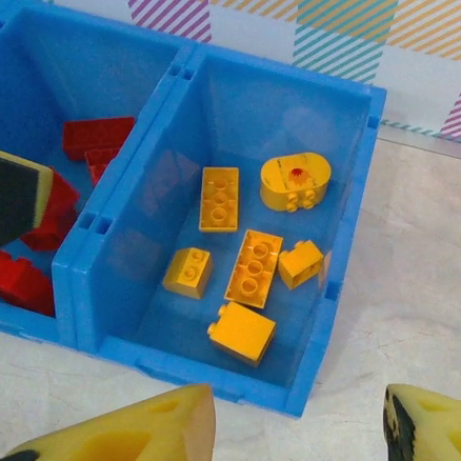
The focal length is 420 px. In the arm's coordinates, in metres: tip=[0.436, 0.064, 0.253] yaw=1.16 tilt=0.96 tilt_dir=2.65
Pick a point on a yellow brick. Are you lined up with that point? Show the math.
Yellow brick: at (242, 332)
Where the gripper would land, going straight down: (262, 451)
Gap right in the image ≈ -0.018 m
Gap up in the image ≈ 0.077 m
Image right, in the arm's axes = (cos(yaw), sin(yaw)) = (cos(1.16), sin(1.16)) = (0.399, 0.917)
Image up, in the arm's axes = (-sin(yaw), cos(yaw)) = (-0.917, 0.399)
Move = gap right × image right + gap up × image up = -0.018 × (0.399, 0.917) + 0.077 × (-0.917, 0.399) = (-0.078, 0.014) m
Target = tip + move = (0.436, 0.064) + (-0.078, 0.014) = (0.358, 0.078) m
Length of the move = √((-0.078)² + 0.014²) = 0.079 m
Lined up (within 0.02 m)? 0.079 ≥ 0.02, so no
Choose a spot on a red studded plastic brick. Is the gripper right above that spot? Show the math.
Red studded plastic brick: at (14, 280)
Where the gripper would land, going straight down: (262, 451)
Gap right in the image ≈ -0.171 m
Gap up in the image ≈ 0.099 m
Image right, in the arm's axes = (cos(yaw), sin(yaw)) = (cos(1.16), sin(1.16)) = (0.399, 0.917)
Image up, in the arm's axes = (-sin(yaw), cos(yaw)) = (-0.917, 0.399)
Move = gap right × image right + gap up × image up = -0.171 × (0.399, 0.917) + 0.099 × (-0.917, 0.399) = (-0.159, -0.117) m
Target = tip + move = (0.436, 0.064) + (-0.159, -0.117) = (0.277, -0.053) m
Length of the move = √((-0.159)² + (-0.117)²) = 0.197 m
Lined up (within 0.02 m)? 0.197 ≥ 0.02, so no
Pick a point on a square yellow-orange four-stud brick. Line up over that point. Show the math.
Square yellow-orange four-stud brick: at (188, 272)
Where the gripper would land, going straight down: (262, 451)
Gap right in the image ≈ -0.062 m
Gap up in the image ≈ 0.125 m
Image right, in the arm's axes = (cos(yaw), sin(yaw)) = (cos(1.16), sin(1.16)) = (0.399, 0.917)
Image up, in the arm's axes = (-sin(yaw), cos(yaw)) = (-0.917, 0.399)
Move = gap right × image right + gap up × image up = -0.062 × (0.399, 0.917) + 0.125 × (-0.917, 0.399) = (-0.139, -0.007) m
Target = tip + move = (0.436, 0.064) + (-0.139, -0.007) = (0.297, 0.057) m
Length of the move = √((-0.139)² + (-0.007)²) = 0.139 m
Lined up to begin with (within 0.02 m)? 0.139 ≥ 0.02, so no
